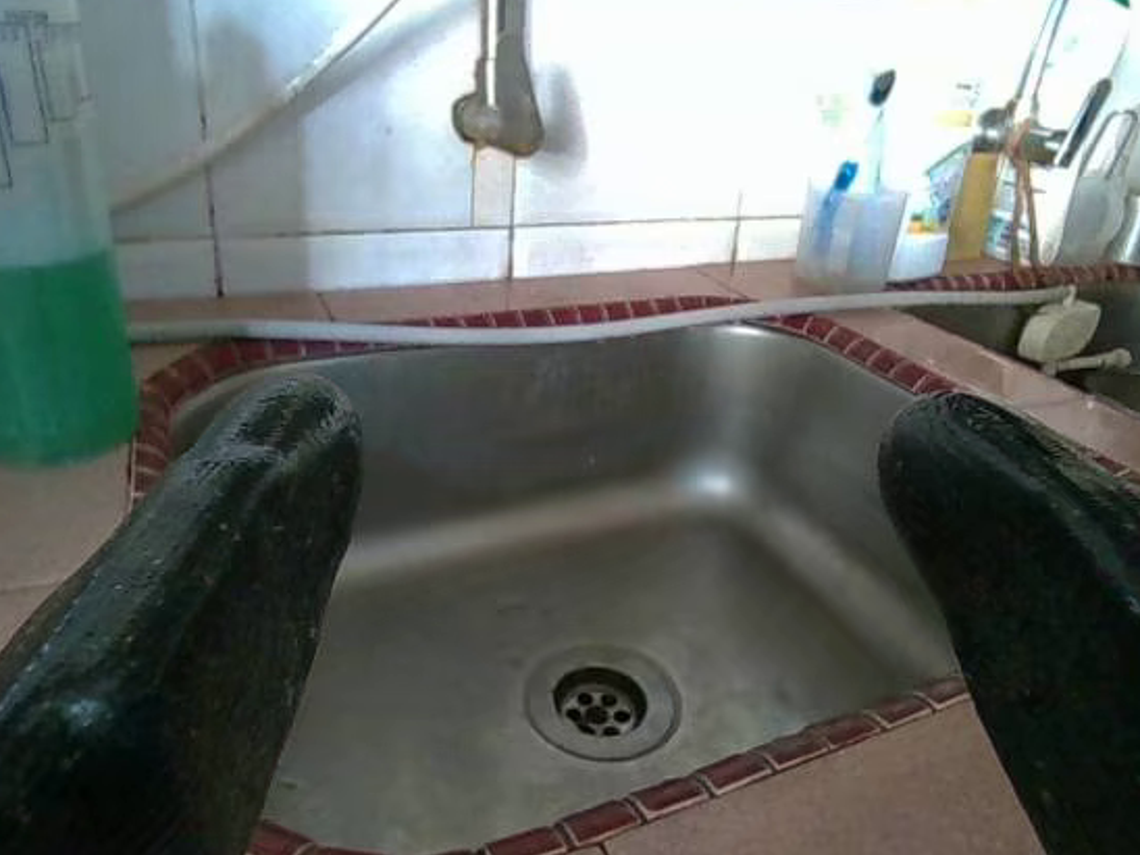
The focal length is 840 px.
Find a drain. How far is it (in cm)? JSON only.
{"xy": [602, 704], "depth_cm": 46.7}
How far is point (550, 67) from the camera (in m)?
0.558
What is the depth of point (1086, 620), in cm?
6.8
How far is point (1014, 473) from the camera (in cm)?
8.0
